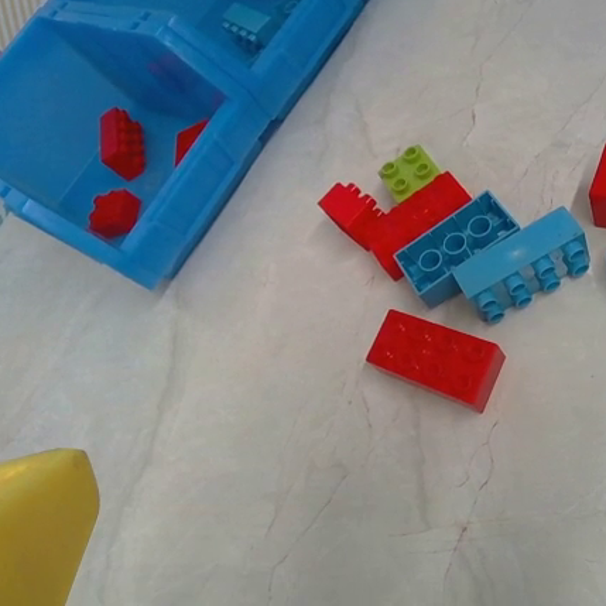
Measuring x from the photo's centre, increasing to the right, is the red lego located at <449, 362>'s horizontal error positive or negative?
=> positive
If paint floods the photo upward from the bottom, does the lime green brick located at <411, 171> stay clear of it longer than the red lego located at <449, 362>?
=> yes
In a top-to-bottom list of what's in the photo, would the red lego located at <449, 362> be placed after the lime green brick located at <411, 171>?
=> yes
